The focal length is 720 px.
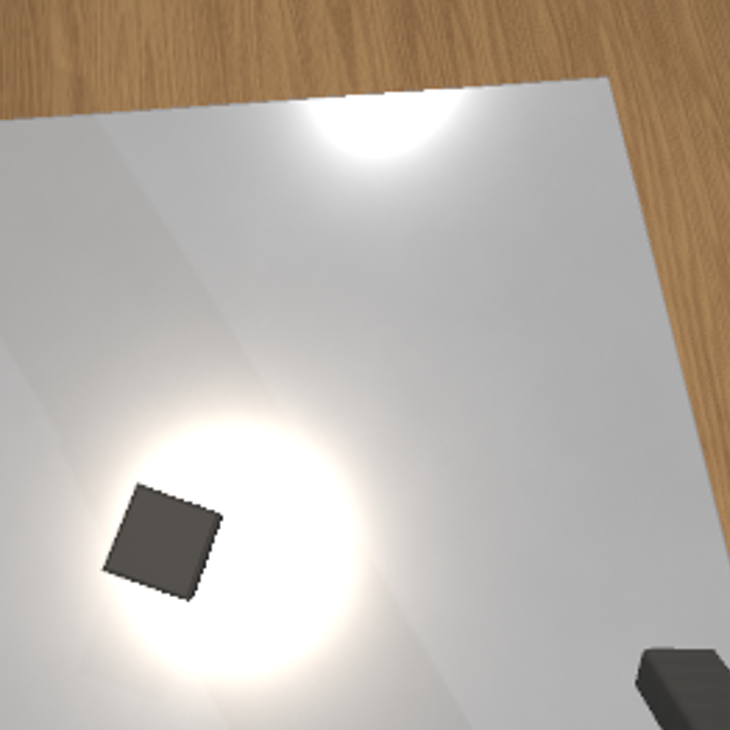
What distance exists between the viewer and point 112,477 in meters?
0.225

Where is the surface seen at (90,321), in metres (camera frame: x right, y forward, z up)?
(-0.093, 0.236, 0.015)

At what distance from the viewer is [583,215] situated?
0.899 feet

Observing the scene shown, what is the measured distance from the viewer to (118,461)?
0.227m

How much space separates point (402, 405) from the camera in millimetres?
246

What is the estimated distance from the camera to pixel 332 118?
26.9cm

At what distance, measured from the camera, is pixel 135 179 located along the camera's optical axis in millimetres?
251

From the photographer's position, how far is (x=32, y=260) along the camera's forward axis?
0.238 metres

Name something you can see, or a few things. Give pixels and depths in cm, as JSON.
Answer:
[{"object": "block", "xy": [162, 541], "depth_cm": 19.8}]

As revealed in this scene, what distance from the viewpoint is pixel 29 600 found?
8.36 inches

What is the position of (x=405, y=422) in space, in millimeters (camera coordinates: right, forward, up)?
(13, 245, -19)
